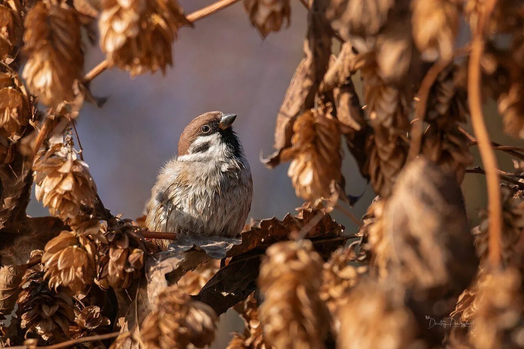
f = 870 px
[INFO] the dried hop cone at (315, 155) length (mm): 48
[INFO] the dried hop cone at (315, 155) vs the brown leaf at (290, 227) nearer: dried hop cone
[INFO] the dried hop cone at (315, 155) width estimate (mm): 31
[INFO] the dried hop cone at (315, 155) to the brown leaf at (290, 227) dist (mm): 142
